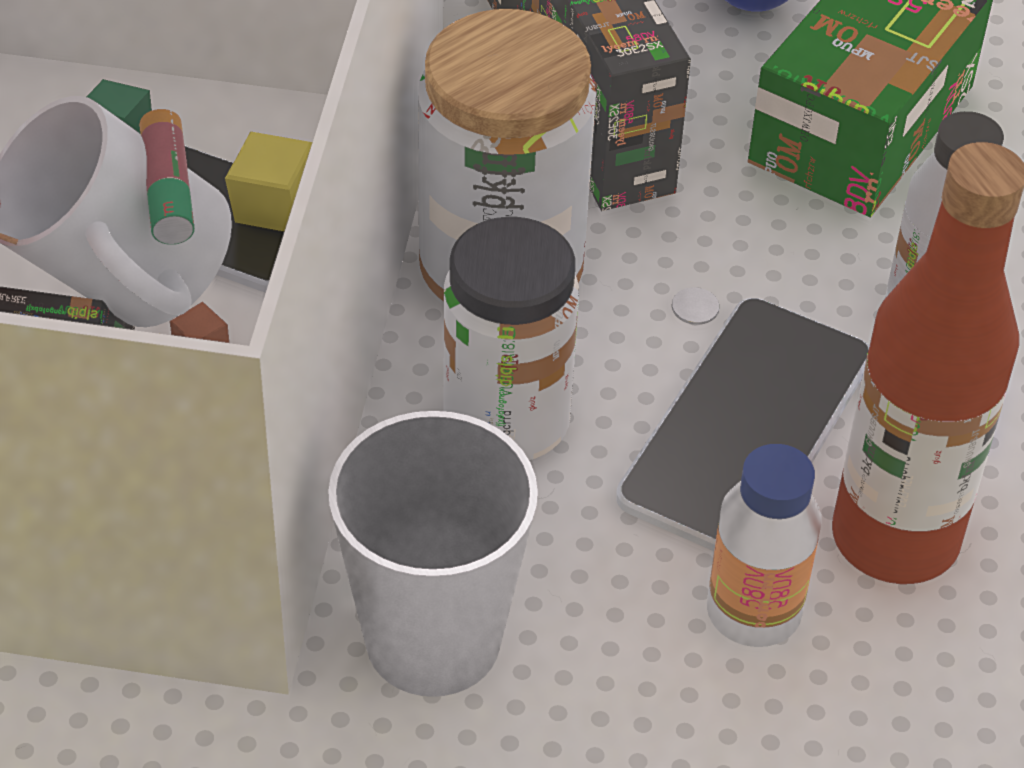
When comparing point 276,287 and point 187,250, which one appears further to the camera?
point 187,250

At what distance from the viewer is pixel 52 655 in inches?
39.59

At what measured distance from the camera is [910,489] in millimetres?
995

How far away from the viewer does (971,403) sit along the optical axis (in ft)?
3.124

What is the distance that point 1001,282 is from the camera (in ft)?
3.044

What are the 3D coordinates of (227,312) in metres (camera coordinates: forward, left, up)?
(1.140, 0.140, 0.035)

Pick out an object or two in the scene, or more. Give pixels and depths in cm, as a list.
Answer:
- box (863,93): 116.0 cm
- jar (512,330): 101.3 cm

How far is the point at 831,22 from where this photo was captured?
119.5 cm

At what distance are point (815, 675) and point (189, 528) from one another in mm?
286

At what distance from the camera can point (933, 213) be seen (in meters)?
1.078

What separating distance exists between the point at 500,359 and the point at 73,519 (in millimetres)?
207

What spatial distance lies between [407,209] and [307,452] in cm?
23.4

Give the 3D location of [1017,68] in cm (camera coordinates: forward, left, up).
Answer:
(127.8, -27.9, 17.4)

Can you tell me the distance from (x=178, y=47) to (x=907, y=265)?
0.408 meters

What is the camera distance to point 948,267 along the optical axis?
0.915 m

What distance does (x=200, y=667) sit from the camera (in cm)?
99.4
